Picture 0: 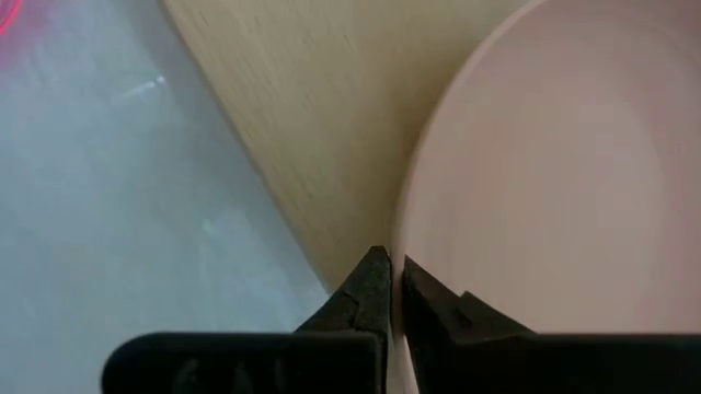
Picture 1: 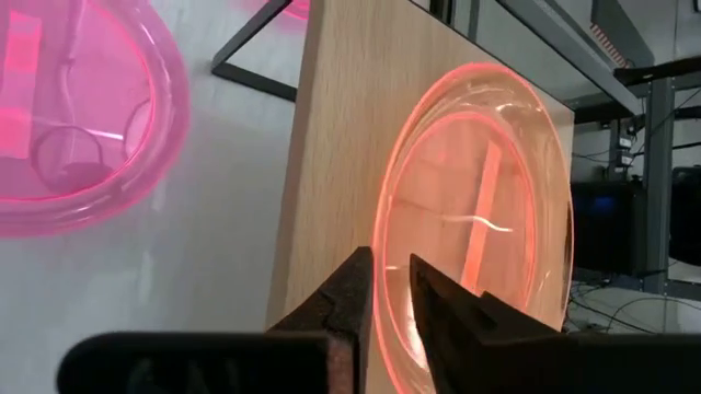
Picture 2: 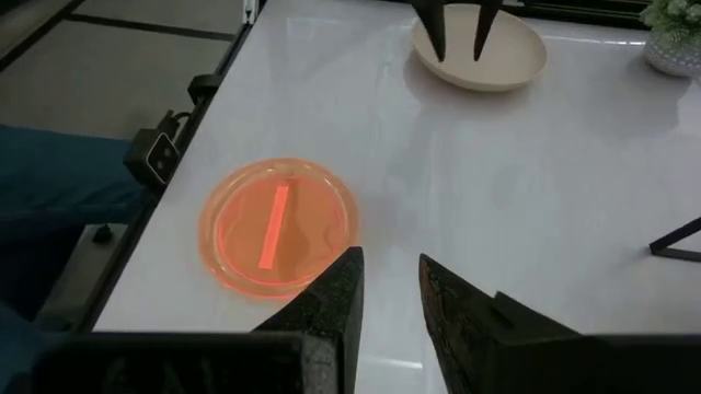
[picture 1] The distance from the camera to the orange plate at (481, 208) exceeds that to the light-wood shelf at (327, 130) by 4.9 cm.
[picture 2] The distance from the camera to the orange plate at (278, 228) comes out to 35.6 cm.
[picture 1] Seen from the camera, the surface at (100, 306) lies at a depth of 20.2 cm.
